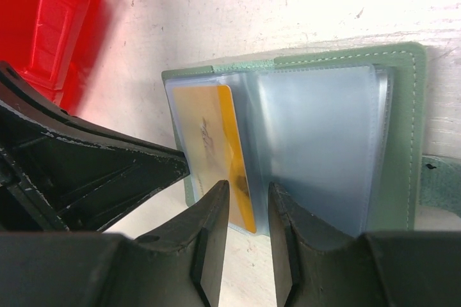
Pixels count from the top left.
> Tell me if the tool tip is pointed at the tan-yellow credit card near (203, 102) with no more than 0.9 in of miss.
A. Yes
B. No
B
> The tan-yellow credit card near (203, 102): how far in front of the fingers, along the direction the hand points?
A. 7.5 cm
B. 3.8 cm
B
